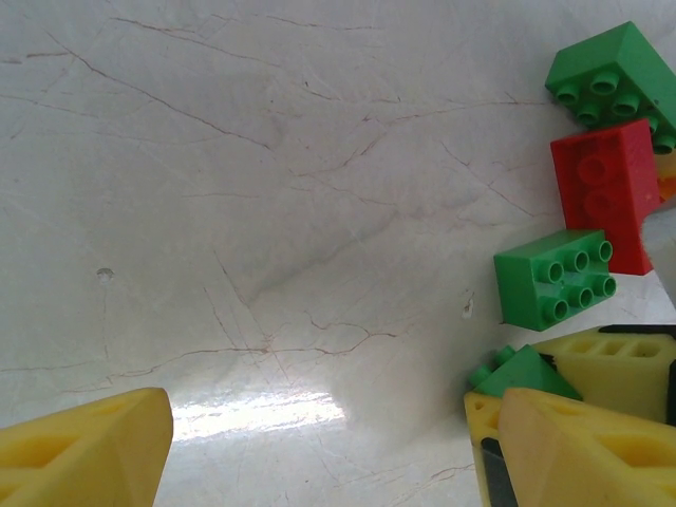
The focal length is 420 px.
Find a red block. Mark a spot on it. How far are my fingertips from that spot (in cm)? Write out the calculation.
Where the fingertips would meet: pixel (335, 411), depth ≈ 9.3 cm
Red block: pixel (607, 190), depth ≈ 17.7 cm
Ahead = object depth - fingertip depth = 17.7 - 9.3 = 8.4 cm
Right of the fingertips ≈ 11.8 cm
Down from the fingertips ≈ -6.3 cm
Distance = √(ahead² + right² + down²) = √(8.4² + 11.8² + (-6.3)²) = 15.8 cm
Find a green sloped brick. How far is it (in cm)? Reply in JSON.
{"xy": [523, 372], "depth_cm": 16.9}
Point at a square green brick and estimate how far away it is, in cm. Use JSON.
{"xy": [555, 277], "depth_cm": 16.6}
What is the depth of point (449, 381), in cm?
17.4
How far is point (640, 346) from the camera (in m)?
0.15
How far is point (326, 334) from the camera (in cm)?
14.9
